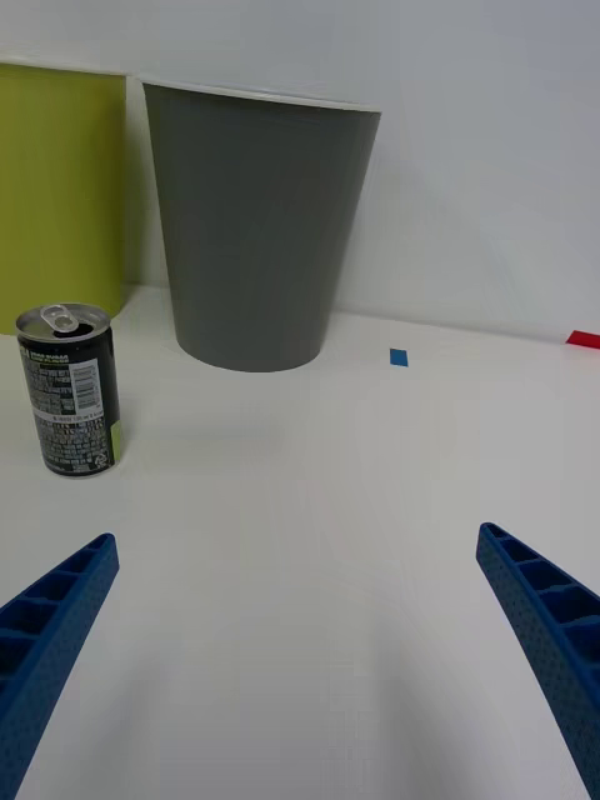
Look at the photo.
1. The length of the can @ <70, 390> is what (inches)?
4.3 in
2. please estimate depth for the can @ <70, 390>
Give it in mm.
285 mm
